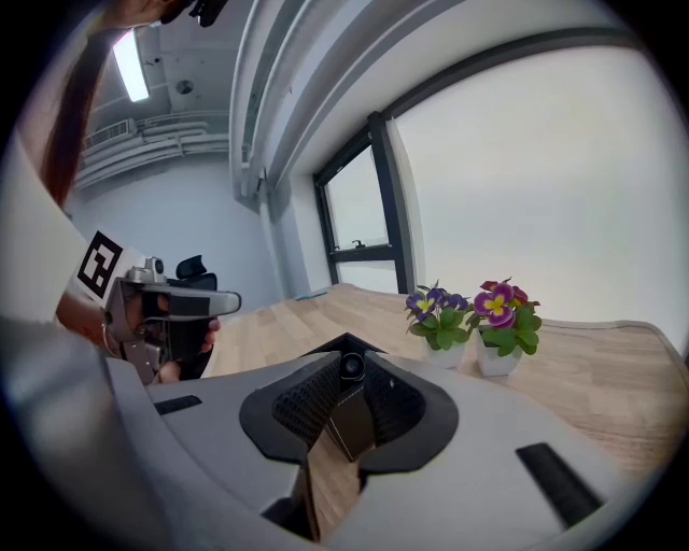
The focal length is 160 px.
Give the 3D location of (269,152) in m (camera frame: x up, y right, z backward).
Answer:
(1.196, -0.809, -1.269)

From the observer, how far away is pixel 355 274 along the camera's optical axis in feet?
4.74

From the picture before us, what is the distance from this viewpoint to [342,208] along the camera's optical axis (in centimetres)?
138.6

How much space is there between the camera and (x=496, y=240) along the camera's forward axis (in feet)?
1.86

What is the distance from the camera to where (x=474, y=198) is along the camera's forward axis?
59.7cm

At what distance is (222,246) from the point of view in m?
1.89

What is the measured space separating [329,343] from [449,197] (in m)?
0.85

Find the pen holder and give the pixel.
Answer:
[351, 428]

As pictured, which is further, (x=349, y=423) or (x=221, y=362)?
(x=221, y=362)

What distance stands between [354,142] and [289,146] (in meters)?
0.70

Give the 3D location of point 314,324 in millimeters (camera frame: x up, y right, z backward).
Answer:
(-170, -127, -529)

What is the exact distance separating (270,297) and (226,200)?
157.0cm

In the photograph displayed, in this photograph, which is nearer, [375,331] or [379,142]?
[375,331]

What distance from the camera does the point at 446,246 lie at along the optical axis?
780 millimetres

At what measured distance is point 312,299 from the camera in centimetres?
82.4

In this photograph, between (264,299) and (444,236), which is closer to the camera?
(444,236)

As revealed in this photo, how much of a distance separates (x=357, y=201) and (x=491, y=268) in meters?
1.00

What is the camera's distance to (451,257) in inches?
30.35
